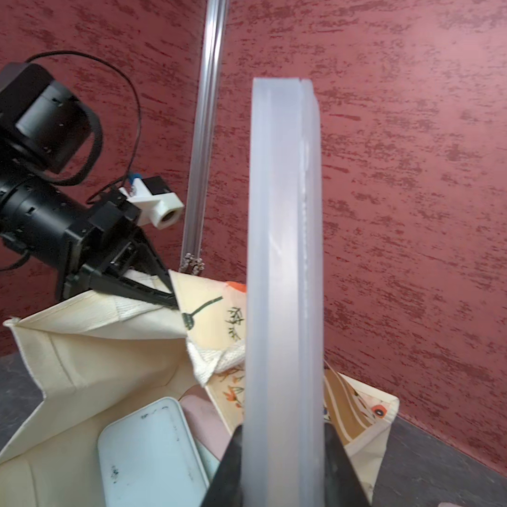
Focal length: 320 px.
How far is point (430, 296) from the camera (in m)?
0.546
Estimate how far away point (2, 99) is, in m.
0.246
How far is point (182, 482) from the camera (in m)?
0.310
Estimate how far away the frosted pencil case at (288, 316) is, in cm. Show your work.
True size ≈ 1.8 cm
Edges: (247, 316), (323, 316)
Apparent size = 323 - 247 = 76 px
Distance = focal length * true size / apparent size = 320 * 1.8 / 76 = 7.6 cm
